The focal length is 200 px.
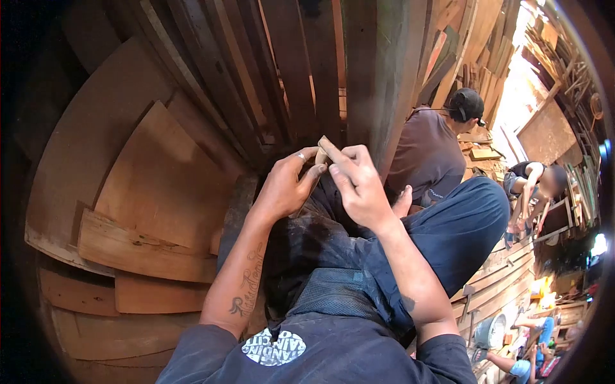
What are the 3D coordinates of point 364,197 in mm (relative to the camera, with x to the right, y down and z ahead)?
(79, 11, 292)

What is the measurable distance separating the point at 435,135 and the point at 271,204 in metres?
0.795

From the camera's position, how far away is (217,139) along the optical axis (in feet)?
2.276

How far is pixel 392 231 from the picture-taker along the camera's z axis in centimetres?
28.7

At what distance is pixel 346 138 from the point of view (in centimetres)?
106.5

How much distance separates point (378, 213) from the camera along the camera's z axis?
0.946ft

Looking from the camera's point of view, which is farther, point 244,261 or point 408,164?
point 408,164

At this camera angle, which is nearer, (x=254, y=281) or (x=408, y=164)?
(x=254, y=281)

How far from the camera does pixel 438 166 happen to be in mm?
736

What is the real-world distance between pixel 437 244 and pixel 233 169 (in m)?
0.804

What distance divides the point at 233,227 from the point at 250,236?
0.108 metres

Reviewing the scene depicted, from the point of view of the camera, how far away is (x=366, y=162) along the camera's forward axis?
31.3 centimetres

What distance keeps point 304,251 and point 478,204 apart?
0.390m

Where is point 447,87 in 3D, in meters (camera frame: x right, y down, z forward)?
(1.221, -0.929, 1.280)

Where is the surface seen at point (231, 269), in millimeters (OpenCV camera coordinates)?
(-124, 123, 269)

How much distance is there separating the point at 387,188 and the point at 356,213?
69.1 centimetres

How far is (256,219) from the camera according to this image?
286 mm

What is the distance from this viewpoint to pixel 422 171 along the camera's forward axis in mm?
780

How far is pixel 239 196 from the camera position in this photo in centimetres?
40.9

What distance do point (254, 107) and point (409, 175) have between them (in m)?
0.794

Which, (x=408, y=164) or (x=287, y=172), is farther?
(x=408, y=164)
